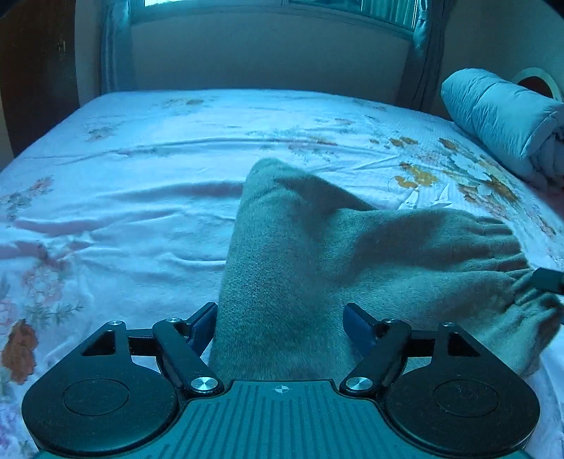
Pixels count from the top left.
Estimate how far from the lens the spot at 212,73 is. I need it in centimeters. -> 113.2
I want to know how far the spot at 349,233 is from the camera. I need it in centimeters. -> 20.3
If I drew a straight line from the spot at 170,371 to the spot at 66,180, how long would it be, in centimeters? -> 44.4
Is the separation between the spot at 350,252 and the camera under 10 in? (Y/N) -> Y.
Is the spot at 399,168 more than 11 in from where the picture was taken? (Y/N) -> Y.
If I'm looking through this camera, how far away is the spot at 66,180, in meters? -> 0.326
